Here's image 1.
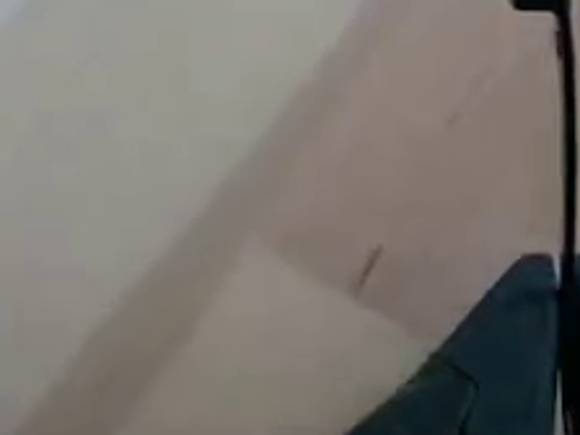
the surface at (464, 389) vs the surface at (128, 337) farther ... surface at (128, 337)
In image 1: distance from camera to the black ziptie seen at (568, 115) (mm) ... 128
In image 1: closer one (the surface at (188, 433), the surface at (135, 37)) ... surface at (188, 433)
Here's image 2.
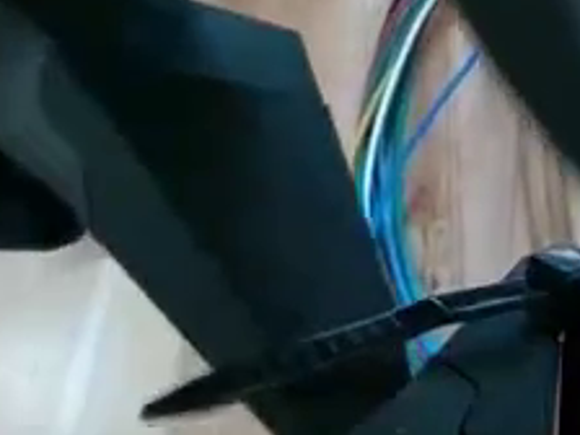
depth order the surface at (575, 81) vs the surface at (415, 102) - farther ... surface at (415, 102)
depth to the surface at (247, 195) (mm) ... 114
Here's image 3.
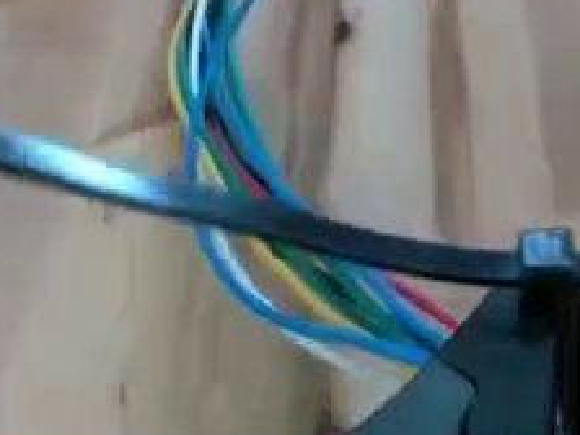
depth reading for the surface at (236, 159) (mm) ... 217
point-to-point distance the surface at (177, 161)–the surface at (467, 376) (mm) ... 166
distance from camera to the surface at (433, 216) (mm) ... 177
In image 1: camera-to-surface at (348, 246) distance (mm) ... 121
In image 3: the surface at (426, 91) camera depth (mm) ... 196
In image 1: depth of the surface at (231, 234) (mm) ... 121
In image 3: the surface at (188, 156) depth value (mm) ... 226
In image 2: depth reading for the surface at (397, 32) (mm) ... 307
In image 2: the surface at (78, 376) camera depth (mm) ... 311
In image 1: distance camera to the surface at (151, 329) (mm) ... 115
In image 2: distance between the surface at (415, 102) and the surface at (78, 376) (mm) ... 147
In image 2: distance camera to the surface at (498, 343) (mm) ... 76
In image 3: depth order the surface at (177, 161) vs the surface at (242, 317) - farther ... surface at (177, 161)
